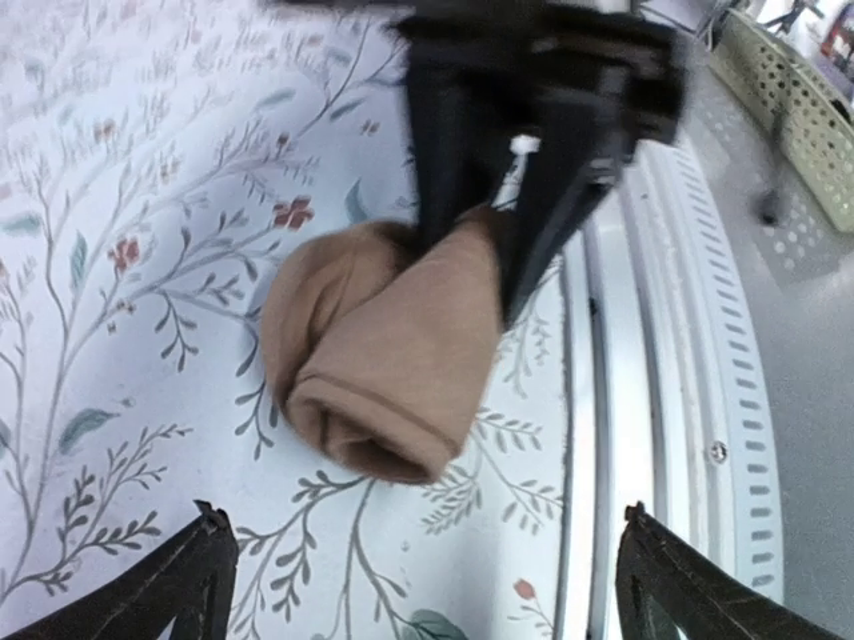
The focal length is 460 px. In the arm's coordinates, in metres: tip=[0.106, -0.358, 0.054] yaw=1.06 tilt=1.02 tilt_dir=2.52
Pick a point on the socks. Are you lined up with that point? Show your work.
Socks: pixel (380, 352)
Spot straight below the gripper: (400, 550)
Error right in the image ~ -0.012 m
Error up in the image ~ 0.045 m
Image right, in the arm's axes = (cos(yaw), sin(yaw)) = (cos(1.06), sin(1.06)) = (0.489, 0.872)
Image up, in the arm's axes = (-sin(yaw), cos(yaw)) = (-0.872, 0.489)
Move = error right * image right + error up * image up = -0.012 * (0.489, 0.872) + 0.045 * (-0.872, 0.489) = (-0.045, 0.012) m
Goal = tip + move = (0.106, -0.358) + (-0.045, 0.012) = (0.061, -0.346) m
Length of the move = sqrt((-0.045)**2 + 0.012**2) = 0.047 m
Lined up (within 0.02 m)? 0.047 >= 0.02, so no
